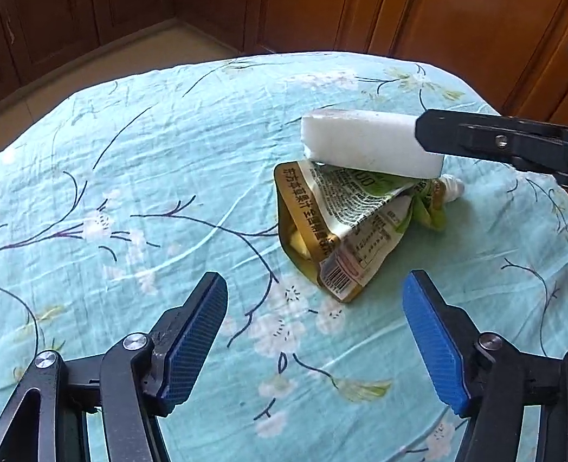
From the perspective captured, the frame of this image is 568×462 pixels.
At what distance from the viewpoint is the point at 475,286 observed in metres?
0.185

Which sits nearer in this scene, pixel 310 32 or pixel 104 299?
pixel 104 299

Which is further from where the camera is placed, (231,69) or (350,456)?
(231,69)

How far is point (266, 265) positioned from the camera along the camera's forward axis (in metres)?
0.181

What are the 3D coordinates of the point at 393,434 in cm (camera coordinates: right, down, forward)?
(5.0, 10.2, 13.7)

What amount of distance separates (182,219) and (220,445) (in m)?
0.125

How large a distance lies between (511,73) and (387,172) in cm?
58.6

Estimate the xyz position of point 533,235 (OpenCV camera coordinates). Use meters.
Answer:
(0.193, 0.010, 0.209)

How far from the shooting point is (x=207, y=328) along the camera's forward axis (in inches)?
4.02

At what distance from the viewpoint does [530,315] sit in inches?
6.82

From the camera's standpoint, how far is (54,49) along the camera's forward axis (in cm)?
84.6

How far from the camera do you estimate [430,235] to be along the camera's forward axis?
0.662ft

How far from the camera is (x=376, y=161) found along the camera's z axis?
0.539 ft

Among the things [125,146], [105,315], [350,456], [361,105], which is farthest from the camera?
[361,105]

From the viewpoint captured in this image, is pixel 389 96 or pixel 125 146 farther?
pixel 389 96

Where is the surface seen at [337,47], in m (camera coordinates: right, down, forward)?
(0.133, -0.468, 0.759)

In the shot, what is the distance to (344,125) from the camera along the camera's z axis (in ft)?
0.530

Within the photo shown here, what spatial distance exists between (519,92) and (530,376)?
68.2 centimetres

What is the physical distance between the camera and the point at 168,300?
0.538 feet

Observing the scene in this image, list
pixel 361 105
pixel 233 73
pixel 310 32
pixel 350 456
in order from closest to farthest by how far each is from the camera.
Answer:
pixel 350 456
pixel 361 105
pixel 233 73
pixel 310 32

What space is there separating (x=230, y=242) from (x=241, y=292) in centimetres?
3.0

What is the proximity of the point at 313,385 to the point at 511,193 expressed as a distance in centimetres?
21.6
